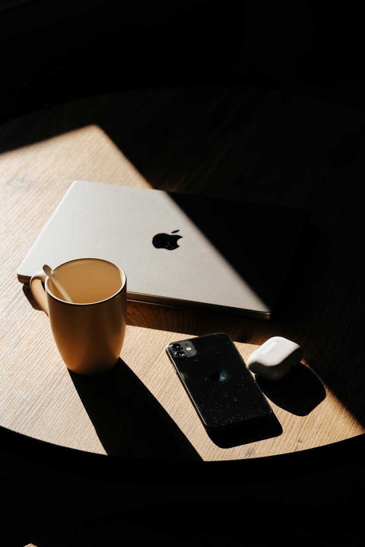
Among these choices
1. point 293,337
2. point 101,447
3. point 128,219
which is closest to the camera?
point 101,447

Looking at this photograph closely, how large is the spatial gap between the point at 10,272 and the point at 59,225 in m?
0.12

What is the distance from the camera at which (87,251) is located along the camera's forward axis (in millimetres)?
1005

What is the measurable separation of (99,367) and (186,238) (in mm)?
299

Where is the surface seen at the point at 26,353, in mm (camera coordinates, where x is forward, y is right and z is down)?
(854, -222, 113)

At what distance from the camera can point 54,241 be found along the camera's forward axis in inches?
39.8

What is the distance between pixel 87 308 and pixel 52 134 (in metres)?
0.74

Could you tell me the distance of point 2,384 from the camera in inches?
31.7

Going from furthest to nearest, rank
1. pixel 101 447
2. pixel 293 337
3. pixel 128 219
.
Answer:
pixel 128 219
pixel 293 337
pixel 101 447

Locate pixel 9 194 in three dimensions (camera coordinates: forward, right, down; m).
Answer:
(1.17, -0.33, -0.15)

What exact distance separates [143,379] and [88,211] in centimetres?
39

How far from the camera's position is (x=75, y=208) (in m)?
1.09

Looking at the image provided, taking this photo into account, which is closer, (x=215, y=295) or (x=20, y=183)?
(x=215, y=295)

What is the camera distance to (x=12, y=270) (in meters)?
0.99

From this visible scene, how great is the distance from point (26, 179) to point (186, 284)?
47 cm

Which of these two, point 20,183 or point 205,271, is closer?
point 205,271

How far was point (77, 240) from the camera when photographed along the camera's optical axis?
40.3 inches

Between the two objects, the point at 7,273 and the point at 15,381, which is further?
the point at 7,273

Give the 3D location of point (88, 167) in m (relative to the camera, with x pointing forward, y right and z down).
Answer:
(1.25, -0.19, -0.22)

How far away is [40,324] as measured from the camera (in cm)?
90

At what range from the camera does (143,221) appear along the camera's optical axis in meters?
1.05

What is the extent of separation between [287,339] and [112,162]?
0.60 meters

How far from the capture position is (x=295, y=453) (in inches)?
28.1
